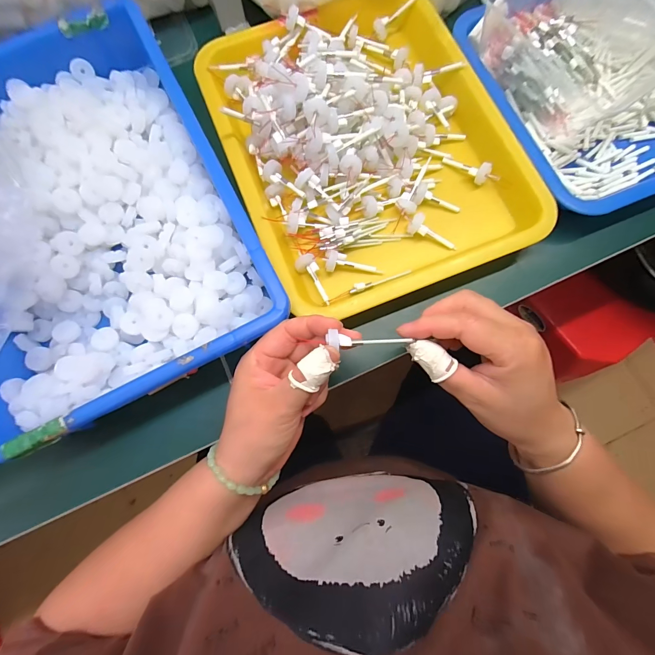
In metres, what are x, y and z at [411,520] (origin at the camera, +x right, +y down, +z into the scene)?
(0.066, 0.152, 0.265)

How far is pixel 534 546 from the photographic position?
242 mm

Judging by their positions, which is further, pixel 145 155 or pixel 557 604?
pixel 145 155

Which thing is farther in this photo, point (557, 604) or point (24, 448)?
point (24, 448)

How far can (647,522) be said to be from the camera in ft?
0.873

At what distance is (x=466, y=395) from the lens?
0.773 ft

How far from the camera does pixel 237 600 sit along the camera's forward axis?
0.216 metres

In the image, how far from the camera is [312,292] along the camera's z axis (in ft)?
1.062

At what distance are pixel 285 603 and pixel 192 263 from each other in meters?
0.259

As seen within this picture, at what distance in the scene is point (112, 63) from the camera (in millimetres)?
358

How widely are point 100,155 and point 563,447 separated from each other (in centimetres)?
45.5

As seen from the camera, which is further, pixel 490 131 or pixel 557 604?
pixel 490 131

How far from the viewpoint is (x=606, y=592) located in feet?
0.685

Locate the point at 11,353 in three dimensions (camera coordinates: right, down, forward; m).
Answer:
(-0.268, 0.022, 0.286)

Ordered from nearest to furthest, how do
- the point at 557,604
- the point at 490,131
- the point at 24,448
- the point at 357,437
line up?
the point at 557,604 → the point at 24,448 → the point at 490,131 → the point at 357,437

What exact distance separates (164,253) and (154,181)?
6.9 centimetres

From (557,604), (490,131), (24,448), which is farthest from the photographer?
(490,131)

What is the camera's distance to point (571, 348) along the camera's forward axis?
0.573m

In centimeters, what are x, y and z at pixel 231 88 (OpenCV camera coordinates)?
(-10.1, -25.0, 35.3)

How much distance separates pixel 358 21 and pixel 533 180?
0.862ft

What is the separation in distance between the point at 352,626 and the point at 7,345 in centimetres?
34.2

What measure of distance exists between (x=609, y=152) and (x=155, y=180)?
450 mm

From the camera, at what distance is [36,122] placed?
0.305 metres
